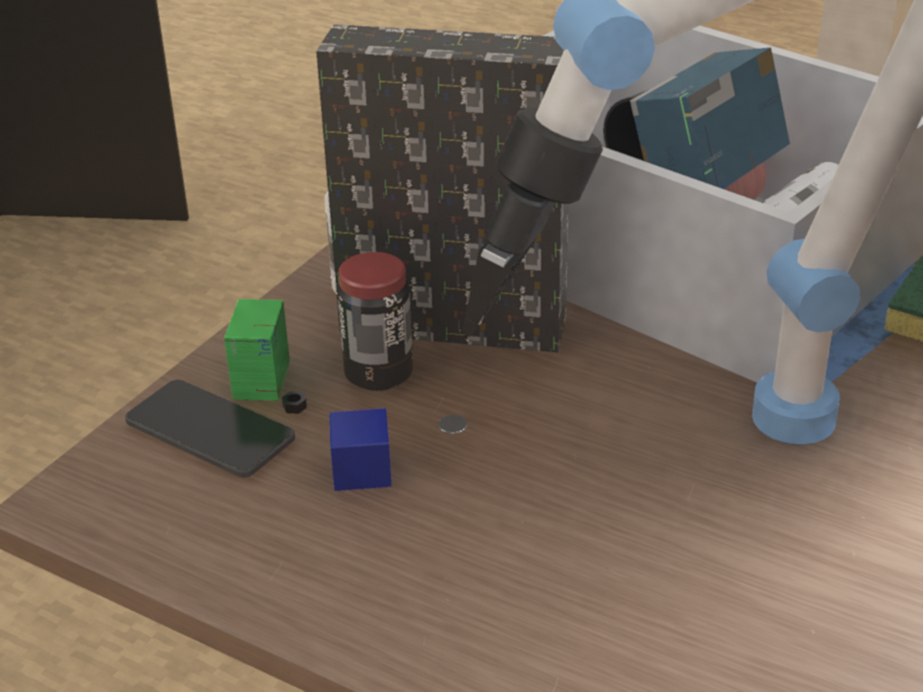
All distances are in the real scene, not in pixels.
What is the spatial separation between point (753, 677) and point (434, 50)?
22.12 inches

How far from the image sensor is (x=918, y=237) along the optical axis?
1438 millimetres

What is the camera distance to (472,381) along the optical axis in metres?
1.31

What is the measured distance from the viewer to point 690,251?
1.28m

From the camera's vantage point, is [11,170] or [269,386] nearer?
[269,386]

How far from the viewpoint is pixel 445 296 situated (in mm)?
1329

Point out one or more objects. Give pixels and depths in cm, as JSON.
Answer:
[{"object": "box", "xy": [438, 170], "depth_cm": 125.5}, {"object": "jar", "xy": [375, 321], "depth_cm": 125.0}]

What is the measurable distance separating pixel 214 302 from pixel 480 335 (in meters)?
1.76

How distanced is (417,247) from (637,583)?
381 millimetres

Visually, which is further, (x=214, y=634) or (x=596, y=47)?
(x=214, y=634)

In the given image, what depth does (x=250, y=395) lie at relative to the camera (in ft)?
4.23

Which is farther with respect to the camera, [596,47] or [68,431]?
[68,431]

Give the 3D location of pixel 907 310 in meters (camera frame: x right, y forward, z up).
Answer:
(0.410, 1.334, 0.033)

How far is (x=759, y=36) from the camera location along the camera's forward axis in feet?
13.38

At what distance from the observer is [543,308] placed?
1.32 meters

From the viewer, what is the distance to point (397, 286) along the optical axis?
1.24 meters

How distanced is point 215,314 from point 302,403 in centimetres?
175.3

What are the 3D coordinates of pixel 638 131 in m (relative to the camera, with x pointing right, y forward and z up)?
(0.164, 1.341, 0.199)
